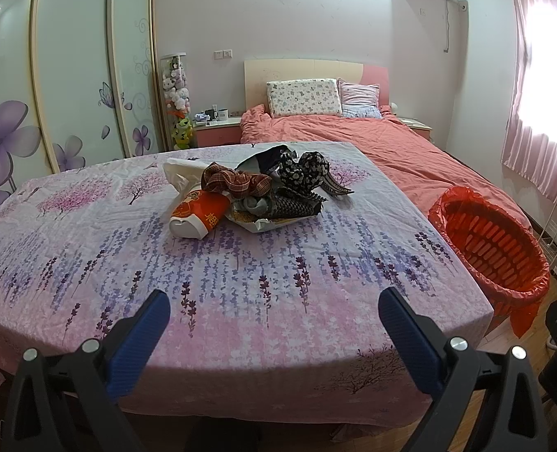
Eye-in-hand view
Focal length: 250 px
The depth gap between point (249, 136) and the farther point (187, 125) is 0.52m.
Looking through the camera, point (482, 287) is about 0.25m away.
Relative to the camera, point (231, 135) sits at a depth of 2.08m.
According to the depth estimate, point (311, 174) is 0.35m from the camera.
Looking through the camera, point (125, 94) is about 1.45m away.
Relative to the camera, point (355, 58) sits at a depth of 2.08m.
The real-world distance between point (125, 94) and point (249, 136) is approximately 1.04m.
